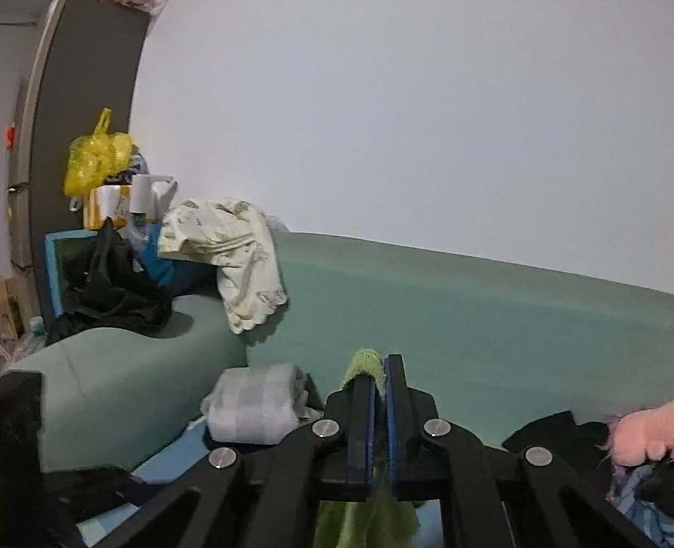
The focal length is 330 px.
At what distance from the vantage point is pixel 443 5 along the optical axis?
541 millimetres

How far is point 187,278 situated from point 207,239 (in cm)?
12.2

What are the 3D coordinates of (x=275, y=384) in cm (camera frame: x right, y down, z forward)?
(-11.3, 20.0, 57.9)

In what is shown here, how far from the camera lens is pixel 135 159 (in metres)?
0.990

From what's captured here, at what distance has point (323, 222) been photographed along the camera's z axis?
2.586 feet

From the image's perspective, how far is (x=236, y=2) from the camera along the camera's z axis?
75.8cm

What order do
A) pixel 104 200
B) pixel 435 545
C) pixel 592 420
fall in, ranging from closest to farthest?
pixel 435 545 → pixel 592 420 → pixel 104 200

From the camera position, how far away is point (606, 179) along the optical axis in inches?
19.69

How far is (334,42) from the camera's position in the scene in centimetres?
67.4

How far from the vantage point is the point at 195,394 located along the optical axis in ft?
1.991

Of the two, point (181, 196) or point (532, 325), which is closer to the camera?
point (532, 325)

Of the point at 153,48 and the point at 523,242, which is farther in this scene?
the point at 153,48

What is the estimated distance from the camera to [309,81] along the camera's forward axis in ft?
2.373

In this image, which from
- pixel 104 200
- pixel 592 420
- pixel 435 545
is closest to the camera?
pixel 435 545

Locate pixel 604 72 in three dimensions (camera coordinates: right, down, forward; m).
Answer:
(0.547, -0.429, 0.433)

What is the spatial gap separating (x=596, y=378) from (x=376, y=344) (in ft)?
1.534

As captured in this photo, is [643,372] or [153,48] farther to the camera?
[153,48]

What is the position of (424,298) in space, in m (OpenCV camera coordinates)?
(0.161, 0.045, 0.602)

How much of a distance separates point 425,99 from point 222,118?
22.57 inches

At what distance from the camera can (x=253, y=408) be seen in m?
0.543

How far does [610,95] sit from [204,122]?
1.066 m

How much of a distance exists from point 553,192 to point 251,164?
731mm

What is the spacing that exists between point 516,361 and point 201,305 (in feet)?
2.208
